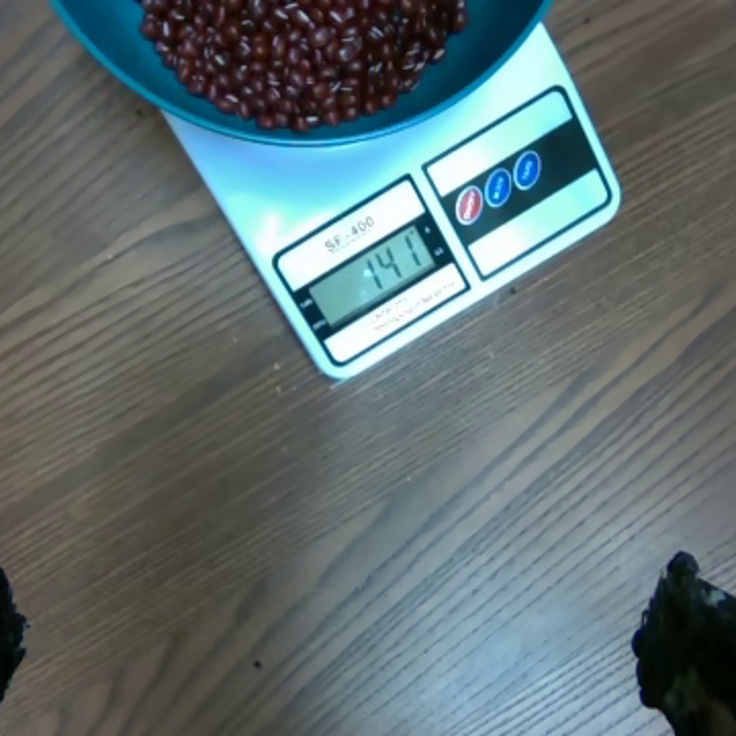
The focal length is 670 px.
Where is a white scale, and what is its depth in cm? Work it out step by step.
Position in the image: (389, 225)
Edge pixels: (250, 254), (564, 66)
Size in the image = sqrt((564 - 250)**2 + (254 - 66)**2) = 366 px
True size ~ 15.3 cm
Distance = focal length * true size / size in the image = 670 * 15.3 / 366 = 28.0 cm
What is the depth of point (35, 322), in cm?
29.4
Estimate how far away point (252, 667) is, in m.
0.318
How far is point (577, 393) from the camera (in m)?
0.314
